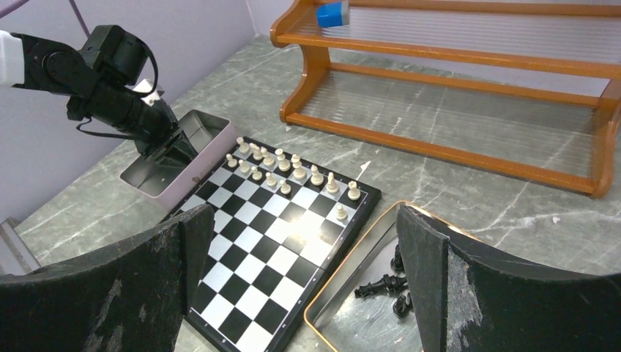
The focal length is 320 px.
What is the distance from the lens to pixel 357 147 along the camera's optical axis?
0.54 m

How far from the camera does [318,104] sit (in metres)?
0.63

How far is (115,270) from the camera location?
7.7cm

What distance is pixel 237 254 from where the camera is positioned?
17.20 inches

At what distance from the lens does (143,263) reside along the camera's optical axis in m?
0.09

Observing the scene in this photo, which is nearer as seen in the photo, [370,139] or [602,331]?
[602,331]

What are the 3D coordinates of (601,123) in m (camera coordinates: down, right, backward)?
(-0.072, 0.403, -0.443)

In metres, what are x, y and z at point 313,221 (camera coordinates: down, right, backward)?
(0.066, -0.004, -0.447)

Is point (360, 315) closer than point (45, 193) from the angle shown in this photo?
Yes

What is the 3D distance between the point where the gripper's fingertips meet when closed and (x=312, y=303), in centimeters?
23.1

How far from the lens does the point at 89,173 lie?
2.103 ft

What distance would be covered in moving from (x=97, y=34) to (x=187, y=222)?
45.0cm

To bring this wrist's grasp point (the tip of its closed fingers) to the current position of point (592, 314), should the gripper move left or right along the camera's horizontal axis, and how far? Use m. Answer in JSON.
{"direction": "right", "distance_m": 0.048}

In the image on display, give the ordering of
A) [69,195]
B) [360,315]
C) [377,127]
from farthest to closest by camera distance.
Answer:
[69,195]
[377,127]
[360,315]

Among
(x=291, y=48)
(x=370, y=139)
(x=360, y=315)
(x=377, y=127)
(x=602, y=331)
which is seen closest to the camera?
(x=602, y=331)

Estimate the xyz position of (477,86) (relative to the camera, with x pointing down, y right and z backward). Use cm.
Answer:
(-15.4, 28.6, -55.8)

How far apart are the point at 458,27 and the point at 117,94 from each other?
1.598ft

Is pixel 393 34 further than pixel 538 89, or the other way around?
pixel 538 89

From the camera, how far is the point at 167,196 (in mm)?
504

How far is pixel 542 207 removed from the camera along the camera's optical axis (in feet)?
1.35

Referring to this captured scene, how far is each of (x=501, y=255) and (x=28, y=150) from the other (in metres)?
0.77

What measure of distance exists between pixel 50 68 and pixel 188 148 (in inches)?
8.14

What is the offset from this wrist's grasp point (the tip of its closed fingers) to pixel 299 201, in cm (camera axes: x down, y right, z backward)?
(2.1, -2.0, -32.5)

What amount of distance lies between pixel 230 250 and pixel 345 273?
0.16 metres

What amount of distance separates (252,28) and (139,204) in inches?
23.00

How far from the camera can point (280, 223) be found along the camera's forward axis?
45.6 cm

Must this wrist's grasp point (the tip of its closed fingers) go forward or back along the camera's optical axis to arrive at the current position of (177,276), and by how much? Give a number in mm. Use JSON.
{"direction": "back", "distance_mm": 38}
